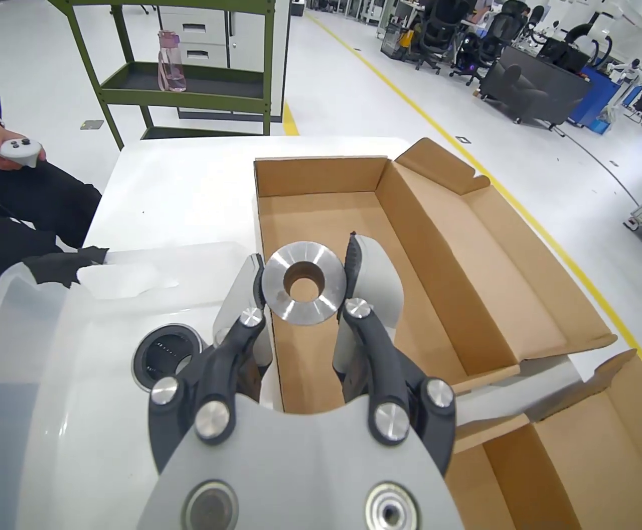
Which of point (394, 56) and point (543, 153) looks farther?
point (394, 56)

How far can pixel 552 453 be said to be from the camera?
161 millimetres

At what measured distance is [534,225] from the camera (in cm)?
141.0

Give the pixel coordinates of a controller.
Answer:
[19,149]

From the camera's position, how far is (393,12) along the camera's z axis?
3095 millimetres

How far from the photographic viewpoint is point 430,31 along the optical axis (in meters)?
2.880

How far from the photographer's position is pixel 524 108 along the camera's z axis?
2.261 metres

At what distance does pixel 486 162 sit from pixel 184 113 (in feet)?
7.484

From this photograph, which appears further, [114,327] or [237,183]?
[237,183]

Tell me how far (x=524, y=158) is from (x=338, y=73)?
1.987m

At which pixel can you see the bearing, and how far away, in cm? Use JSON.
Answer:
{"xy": [164, 355], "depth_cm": 18.8}

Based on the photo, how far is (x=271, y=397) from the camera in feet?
0.751

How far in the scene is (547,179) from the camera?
178.6cm

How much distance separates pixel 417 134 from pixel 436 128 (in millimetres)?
276

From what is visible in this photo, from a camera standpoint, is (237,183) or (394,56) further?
(394,56)

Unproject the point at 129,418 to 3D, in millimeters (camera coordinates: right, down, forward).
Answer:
(-166, 147, 205)

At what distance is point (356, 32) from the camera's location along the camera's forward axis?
389.3 centimetres

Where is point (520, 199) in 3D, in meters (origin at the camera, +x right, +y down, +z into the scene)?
(1.415, -0.387, 1.555)

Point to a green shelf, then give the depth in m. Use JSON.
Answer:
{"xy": [187, 100], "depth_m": 0.889}

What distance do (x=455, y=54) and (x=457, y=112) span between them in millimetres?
1589
